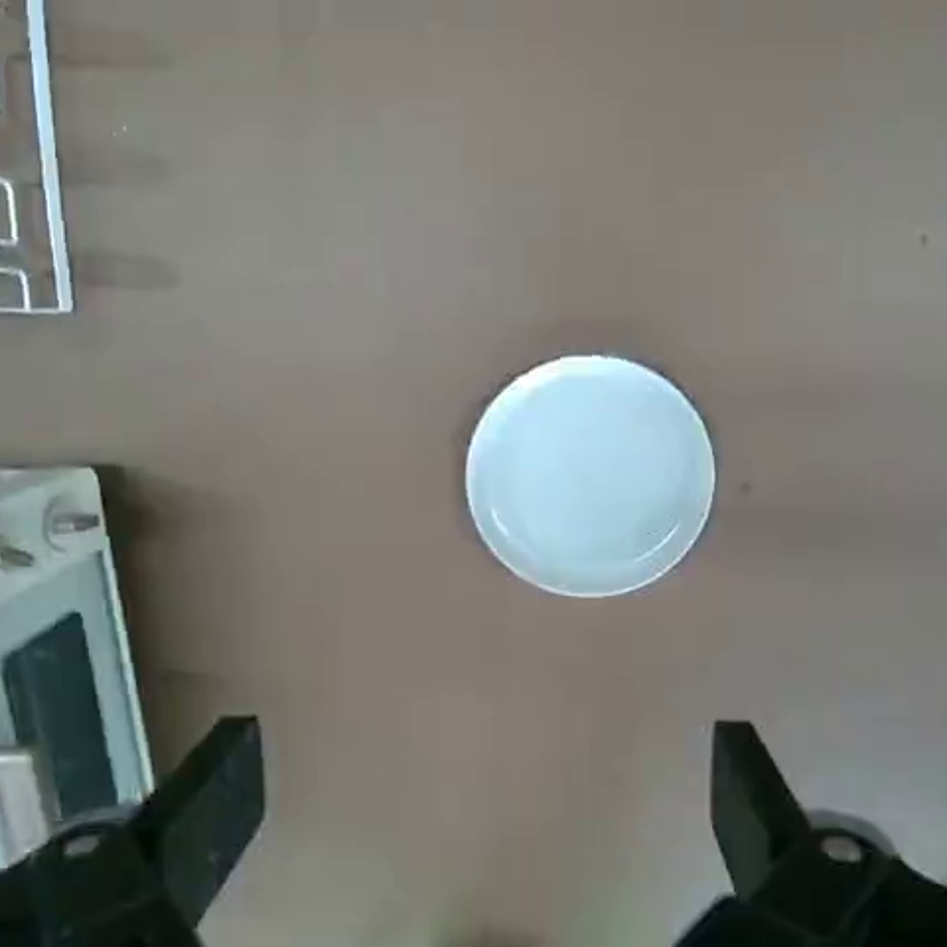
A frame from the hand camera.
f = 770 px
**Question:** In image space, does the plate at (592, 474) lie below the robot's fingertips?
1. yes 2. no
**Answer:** 2

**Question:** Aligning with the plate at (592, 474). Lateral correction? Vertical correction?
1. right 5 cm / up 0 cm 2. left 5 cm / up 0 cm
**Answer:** 1

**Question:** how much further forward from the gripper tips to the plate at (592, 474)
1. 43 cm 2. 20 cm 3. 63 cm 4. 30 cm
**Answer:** 1

